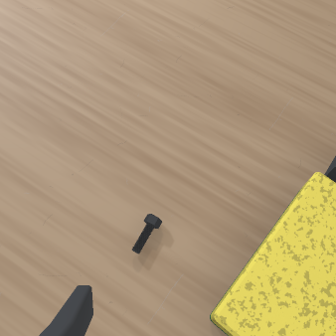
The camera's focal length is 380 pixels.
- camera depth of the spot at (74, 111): 28 centimetres.
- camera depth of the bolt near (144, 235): 24 centimetres.
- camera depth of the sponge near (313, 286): 20 centimetres.
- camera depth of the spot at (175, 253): 24 centimetres.
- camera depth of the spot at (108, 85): 29 centimetres.
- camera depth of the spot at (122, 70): 29 centimetres.
